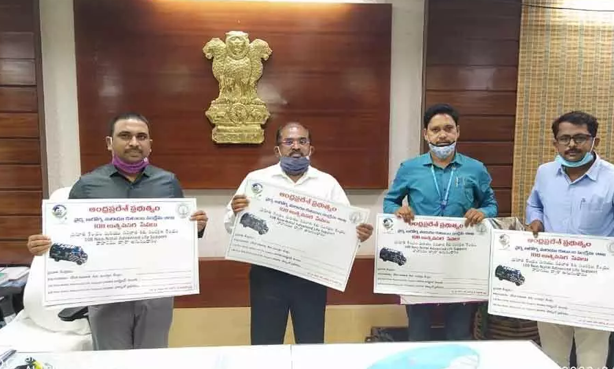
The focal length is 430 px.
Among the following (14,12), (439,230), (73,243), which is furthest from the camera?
(14,12)

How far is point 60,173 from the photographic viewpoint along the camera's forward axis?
10.1 ft

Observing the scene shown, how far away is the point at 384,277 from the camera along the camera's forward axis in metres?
2.00

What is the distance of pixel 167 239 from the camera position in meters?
1.76

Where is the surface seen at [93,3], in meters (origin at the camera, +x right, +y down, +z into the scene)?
(-1.43, -1.22, 2.90)

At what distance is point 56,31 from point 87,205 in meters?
1.91

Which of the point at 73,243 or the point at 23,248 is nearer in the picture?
the point at 73,243

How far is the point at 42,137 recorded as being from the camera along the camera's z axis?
296 centimetres

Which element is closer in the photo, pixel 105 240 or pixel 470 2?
pixel 105 240

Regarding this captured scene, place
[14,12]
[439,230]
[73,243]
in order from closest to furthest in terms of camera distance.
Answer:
[73,243], [439,230], [14,12]

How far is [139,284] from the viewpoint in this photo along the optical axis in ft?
5.69

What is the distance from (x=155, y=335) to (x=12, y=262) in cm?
175

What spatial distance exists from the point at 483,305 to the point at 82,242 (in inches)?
95.4

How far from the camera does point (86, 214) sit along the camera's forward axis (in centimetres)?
168

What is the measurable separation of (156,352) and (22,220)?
6.90 ft

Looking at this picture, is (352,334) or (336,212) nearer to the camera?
(336,212)

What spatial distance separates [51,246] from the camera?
1633 mm

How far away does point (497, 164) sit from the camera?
124 inches

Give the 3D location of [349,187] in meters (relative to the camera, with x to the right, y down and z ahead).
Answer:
(0.32, 0.03, 3.20)

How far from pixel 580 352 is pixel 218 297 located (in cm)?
221

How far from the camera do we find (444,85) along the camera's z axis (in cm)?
308

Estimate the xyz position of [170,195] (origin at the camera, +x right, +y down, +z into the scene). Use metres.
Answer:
(-0.61, 0.05, 1.93)

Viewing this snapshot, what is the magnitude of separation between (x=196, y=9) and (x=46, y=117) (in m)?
1.29
